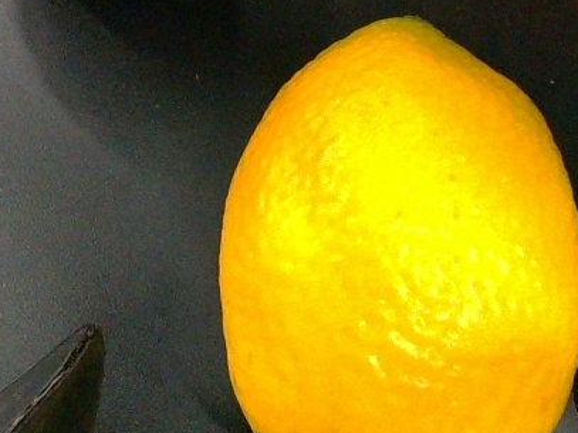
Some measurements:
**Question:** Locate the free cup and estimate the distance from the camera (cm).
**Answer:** no free cup in this image

**Question:** Point to the lemon.
**Answer:** (405, 283)

**Question:** What distance is there between point (166, 203) and point (341, 364)?
**Answer:** about 8.2 cm

